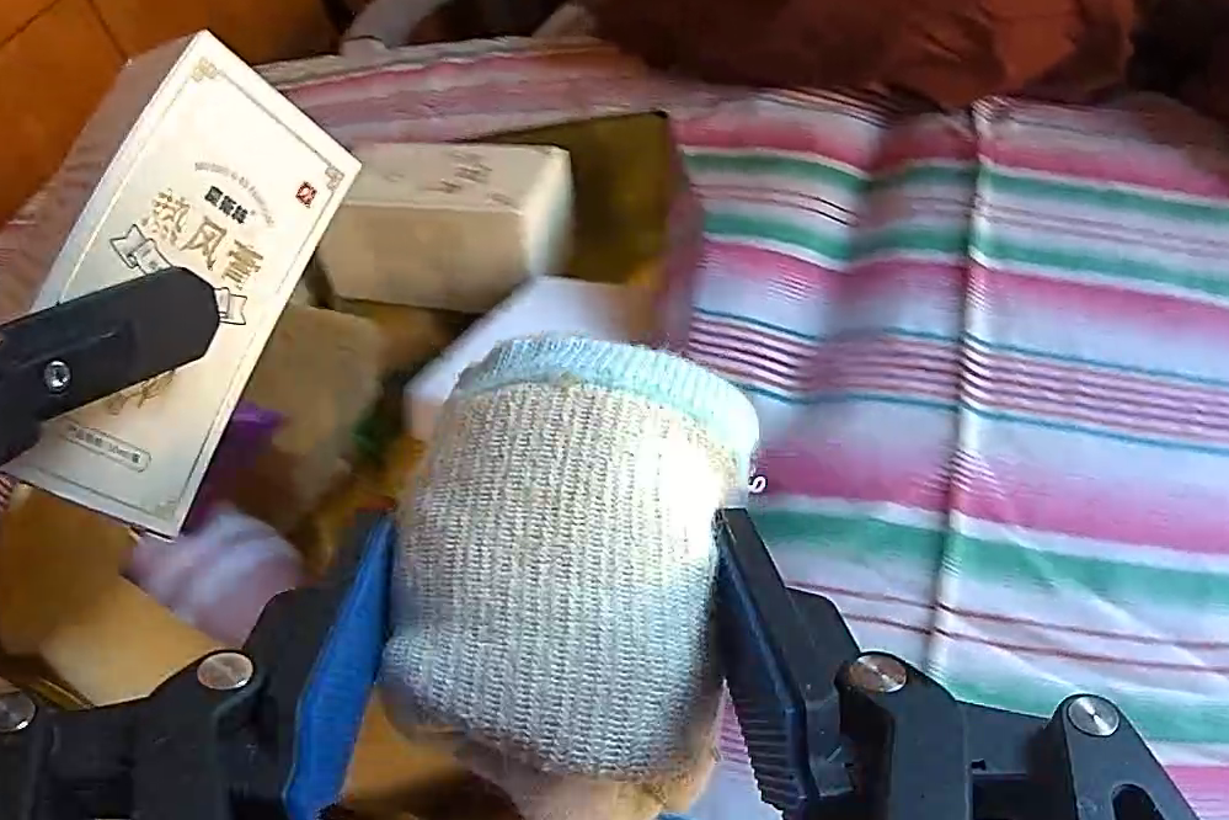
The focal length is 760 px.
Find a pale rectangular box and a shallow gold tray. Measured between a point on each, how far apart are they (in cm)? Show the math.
Pale rectangular box: at (448, 222), depth: about 28.0 cm
Shallow gold tray: at (624, 165), depth: about 32.7 cm
Offset across the image: about 7.8 cm
Depth offset = 32.7 - 28.0 = 4.7 cm
Distance = sqrt(offset across the image^2 + depth offset^2) = sqrt(7.8^2 + 4.7^2) = 9.1 cm
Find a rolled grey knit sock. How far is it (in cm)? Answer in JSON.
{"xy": [564, 558], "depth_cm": 10.0}
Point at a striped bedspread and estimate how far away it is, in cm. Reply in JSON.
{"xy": [1104, 398], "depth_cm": 20.9}
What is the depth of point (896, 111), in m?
0.357
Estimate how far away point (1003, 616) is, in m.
0.176
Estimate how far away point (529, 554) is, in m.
0.101
